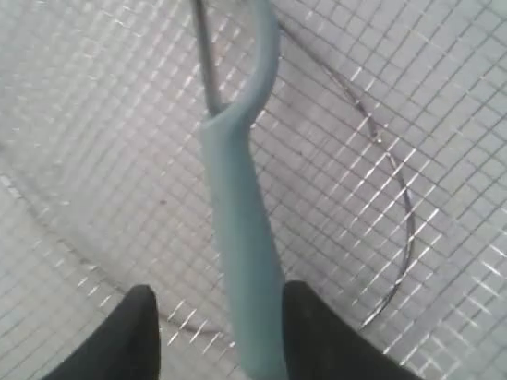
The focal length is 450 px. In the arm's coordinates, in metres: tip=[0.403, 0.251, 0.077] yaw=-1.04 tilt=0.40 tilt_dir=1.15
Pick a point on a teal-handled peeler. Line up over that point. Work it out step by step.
Teal-handled peeler: pixel (240, 221)
Spot straight below the gripper: (234, 304)
Error right in the image ≈ 0.001 m
Error up in the image ≈ 0.027 m
Image right, in the arm's axes = (cos(yaw), sin(yaw)) = (cos(-1.04), sin(-1.04)) = (0.506, -0.862)
Image up, in the arm's axes = (-sin(yaw), cos(yaw)) = (0.862, 0.506)
Move = error right * image right + error up * image up = 0.001 * (0.506, -0.862) + 0.027 * (0.862, 0.506) = (0.024, 0.013) m
Goal = tip + move = (0.403, 0.251) + (0.024, 0.013) = (0.427, 0.264) m
Length of the move = sqrt(0.024^2 + 0.013^2) = 0.027 m
Lined up already (within 0.02 m)? 0.027 >= 0.02, so no
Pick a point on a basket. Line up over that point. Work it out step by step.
Basket: pixel (55, 139)
Spot straight below the gripper: (234, 304)
Error right in the image ≈ -0.085 m
Error up in the image ≈ 0.057 m
Image right, in the arm's axes = (cos(yaw), sin(yaw)) = (cos(-1.04), sin(-1.04)) = (0.506, -0.862)
Image up, in the arm's axes = (-sin(yaw), cos(yaw)) = (0.862, 0.506)
Move = error right * image right + error up * image up = -0.085 * (0.506, -0.862) + 0.057 * (0.862, 0.506) = (0.006, 0.102) m
Goal = tip + move = (0.403, 0.251) + (0.006, 0.102) = (0.409, 0.353) m
Length of the move = sqrt(0.006^2 + 0.102^2) = 0.102 m
Lined up already (within 0.02 m)? 0.102 >= 0.02, so no
